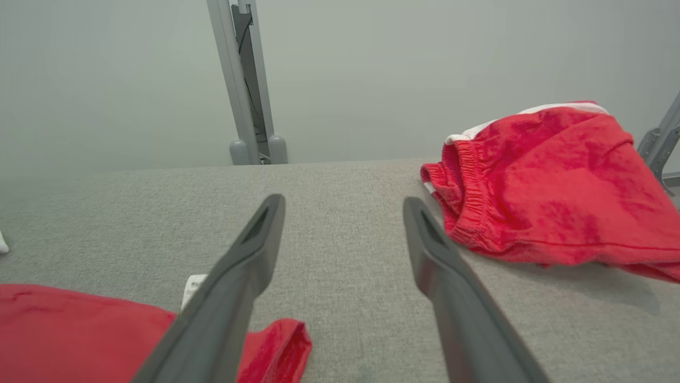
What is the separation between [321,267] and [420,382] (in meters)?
0.10

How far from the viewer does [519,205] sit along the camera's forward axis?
222 millimetres

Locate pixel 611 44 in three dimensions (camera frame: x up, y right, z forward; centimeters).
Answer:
(31.0, 57.2, 59.6)

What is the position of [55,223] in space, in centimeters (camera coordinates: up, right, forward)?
(-2.9, -26.2, 27.3)

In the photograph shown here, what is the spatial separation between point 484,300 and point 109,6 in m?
0.70

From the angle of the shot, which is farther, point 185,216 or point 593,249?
point 185,216

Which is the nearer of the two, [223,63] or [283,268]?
[283,268]

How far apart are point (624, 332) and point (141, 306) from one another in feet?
1.01

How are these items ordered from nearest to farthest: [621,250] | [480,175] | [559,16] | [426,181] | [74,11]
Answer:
[621,250] → [480,175] → [426,181] → [74,11] → [559,16]

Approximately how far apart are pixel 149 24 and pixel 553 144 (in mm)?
645

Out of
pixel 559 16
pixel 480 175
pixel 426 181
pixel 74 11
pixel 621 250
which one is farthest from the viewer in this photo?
pixel 559 16

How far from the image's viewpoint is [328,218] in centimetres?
27.0

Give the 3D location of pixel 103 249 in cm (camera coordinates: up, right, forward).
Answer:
(-4.7, -19.0, 24.1)

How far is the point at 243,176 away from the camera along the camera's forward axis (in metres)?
0.34

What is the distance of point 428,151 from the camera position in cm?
73.0

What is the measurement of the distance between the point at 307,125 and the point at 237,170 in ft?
1.14

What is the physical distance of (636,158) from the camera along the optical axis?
0.22 m

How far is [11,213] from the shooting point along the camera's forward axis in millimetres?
288

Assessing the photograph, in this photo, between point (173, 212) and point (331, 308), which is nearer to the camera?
point (331, 308)

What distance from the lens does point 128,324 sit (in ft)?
0.56

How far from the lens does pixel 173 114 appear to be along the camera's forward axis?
626mm

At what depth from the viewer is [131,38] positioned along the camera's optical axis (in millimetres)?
538

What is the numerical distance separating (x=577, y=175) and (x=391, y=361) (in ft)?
0.67
